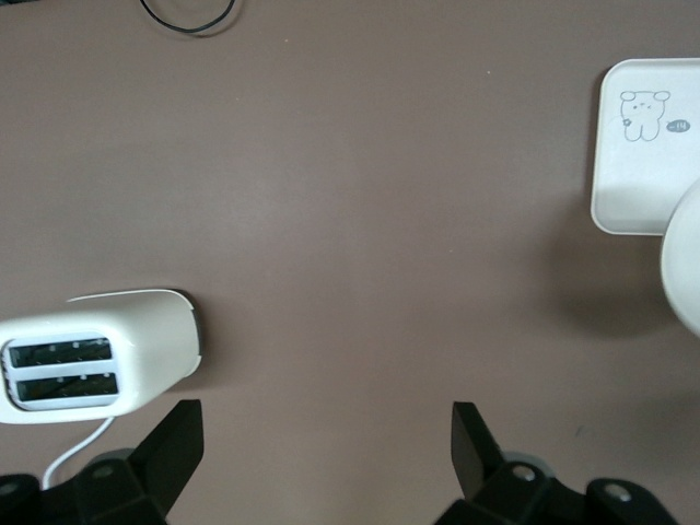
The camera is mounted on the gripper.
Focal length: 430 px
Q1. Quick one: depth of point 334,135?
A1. It's 23.0in away.

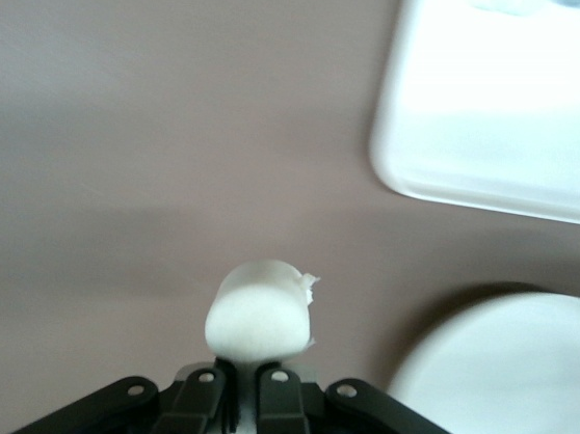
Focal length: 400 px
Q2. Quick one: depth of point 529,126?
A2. It's 10.6in away.

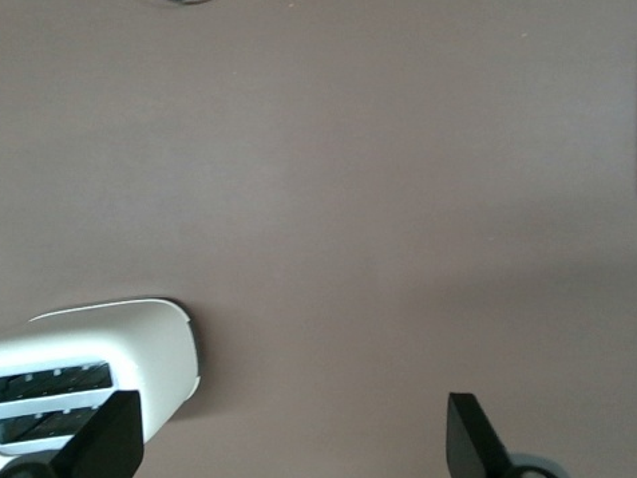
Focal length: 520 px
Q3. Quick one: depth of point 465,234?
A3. It's 24.4in away.

